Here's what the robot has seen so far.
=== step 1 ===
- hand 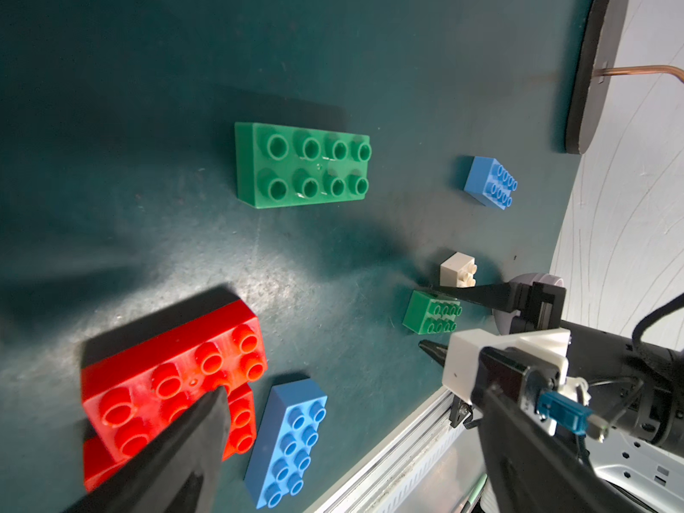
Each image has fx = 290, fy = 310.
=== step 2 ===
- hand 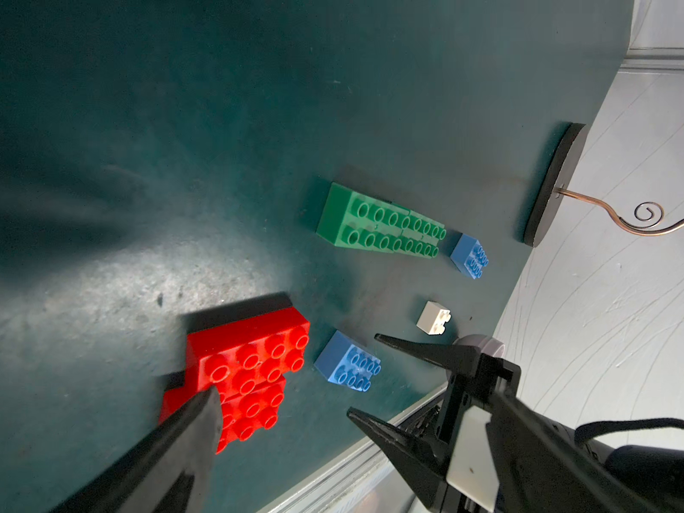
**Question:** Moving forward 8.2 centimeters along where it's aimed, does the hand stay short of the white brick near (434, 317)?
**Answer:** yes

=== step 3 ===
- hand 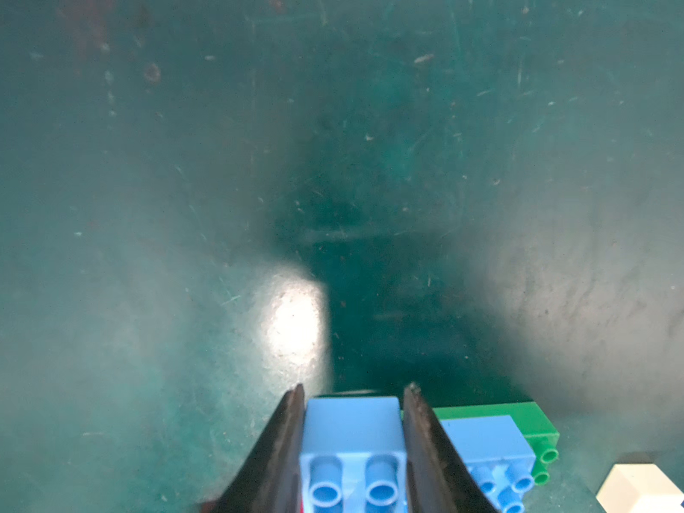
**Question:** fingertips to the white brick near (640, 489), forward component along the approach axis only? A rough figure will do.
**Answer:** 3 centimeters

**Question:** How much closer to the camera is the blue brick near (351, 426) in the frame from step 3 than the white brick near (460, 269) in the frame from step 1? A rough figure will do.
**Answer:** 18 centimeters

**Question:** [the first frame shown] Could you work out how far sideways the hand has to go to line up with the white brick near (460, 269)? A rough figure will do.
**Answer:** right: 10 centimeters

